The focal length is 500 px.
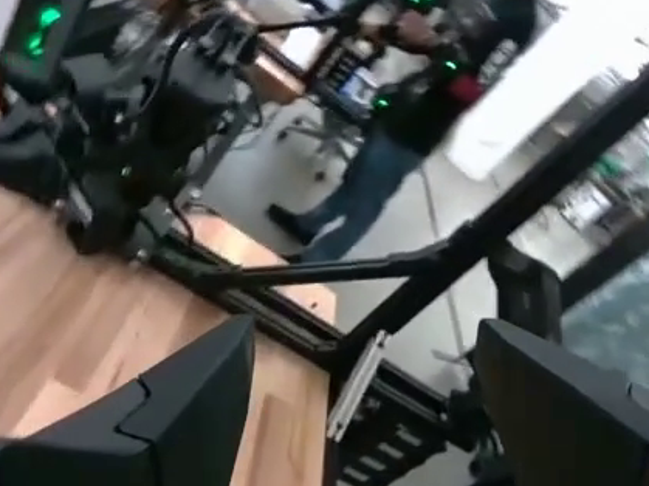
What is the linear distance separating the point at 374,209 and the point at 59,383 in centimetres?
170.2

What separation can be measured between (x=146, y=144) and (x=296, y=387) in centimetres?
37.1

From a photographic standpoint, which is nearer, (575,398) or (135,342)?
(575,398)

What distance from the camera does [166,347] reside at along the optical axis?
1.911ft

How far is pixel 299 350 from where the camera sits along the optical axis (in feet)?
2.34

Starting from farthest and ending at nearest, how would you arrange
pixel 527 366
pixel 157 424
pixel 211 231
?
pixel 211 231 > pixel 527 366 > pixel 157 424

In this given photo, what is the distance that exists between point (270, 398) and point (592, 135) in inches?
18.71

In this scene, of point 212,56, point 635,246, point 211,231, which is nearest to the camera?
point 212,56

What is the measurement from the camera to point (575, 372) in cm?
7.7

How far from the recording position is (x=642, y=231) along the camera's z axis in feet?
7.78

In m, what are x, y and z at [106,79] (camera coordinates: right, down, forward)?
(-0.188, -0.141, 0.436)

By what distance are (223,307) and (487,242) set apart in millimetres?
353

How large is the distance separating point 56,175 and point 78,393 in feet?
0.68

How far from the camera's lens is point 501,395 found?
0.305 feet

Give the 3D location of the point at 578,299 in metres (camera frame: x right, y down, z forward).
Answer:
(1.300, 0.290, 2.533)

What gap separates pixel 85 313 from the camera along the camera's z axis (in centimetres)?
54.8

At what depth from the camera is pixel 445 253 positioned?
0.60m

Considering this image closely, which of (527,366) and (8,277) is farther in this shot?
(8,277)

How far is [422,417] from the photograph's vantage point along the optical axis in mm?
750

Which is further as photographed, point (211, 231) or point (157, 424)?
point (211, 231)

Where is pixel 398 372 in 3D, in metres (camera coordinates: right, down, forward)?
(0.111, 0.193, 0.743)

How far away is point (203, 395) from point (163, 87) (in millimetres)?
414

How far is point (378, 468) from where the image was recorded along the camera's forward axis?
793 mm
